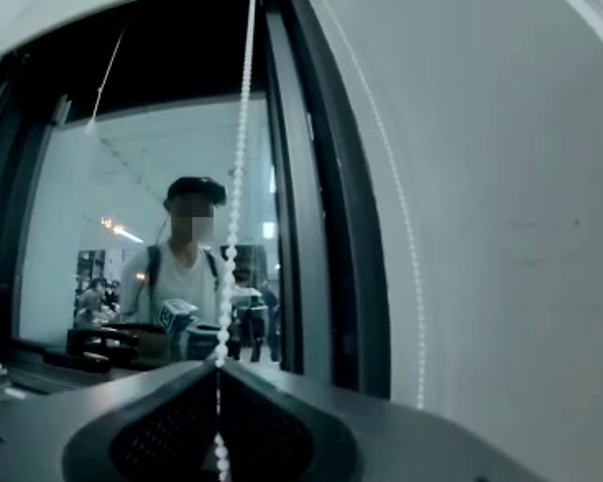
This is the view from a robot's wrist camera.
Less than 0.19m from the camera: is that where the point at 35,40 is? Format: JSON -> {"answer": false}
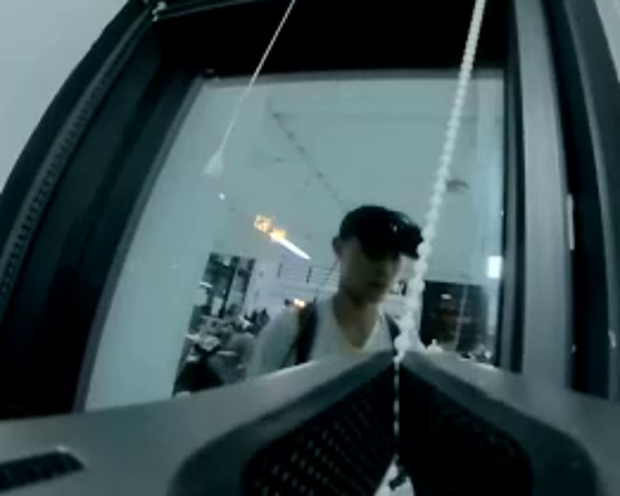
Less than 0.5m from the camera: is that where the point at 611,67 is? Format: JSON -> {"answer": true}
